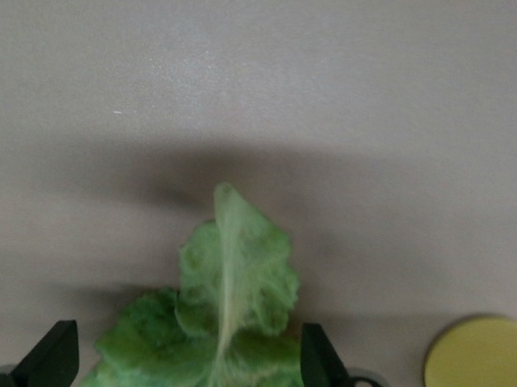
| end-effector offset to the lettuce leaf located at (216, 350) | right by 1.0 cm; down by 2.0 cm; forward by 2.1 cm |
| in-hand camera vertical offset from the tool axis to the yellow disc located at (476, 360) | down by 3.1 cm |
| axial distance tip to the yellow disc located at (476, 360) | 2.8 cm |
